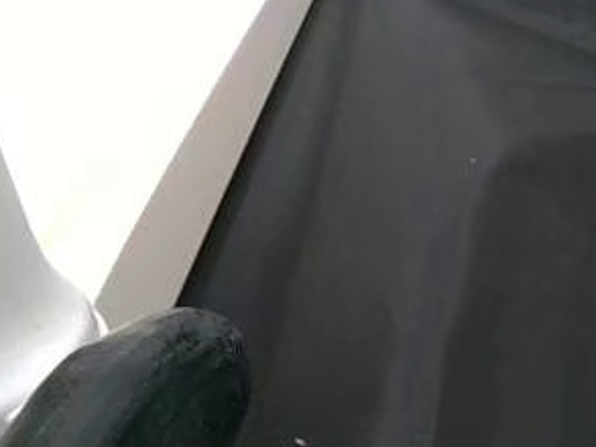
<question>Which object lies further away from the lens, the spot at pixel (228,167) or the spot at pixel (129,415)?</question>
<answer>the spot at pixel (228,167)</answer>
<question>Which object lies further away from the lens, the spot at pixel (527,72) or the spot at pixel (33,364)?</question>
<answer>the spot at pixel (527,72)</answer>
<question>Which object lies further away from the lens, the spot at pixel (359,204) or the spot at pixel (450,346)?</question>
<answer>the spot at pixel (359,204)</answer>
<question>Estimate the distance between the camera and the spot at pixel (436,72). I need it in mm.</question>
<answer>360 mm</answer>
<question>How far is it from the spot at pixel (228,167) over to the spot at pixel (129,415) in mm?</question>
<answer>220 mm</answer>
<question>Tell me the distance between the spot at pixel (33,364) and the spot at pixel (436,72). I need it in mm.</question>
<answer>260 mm</answer>
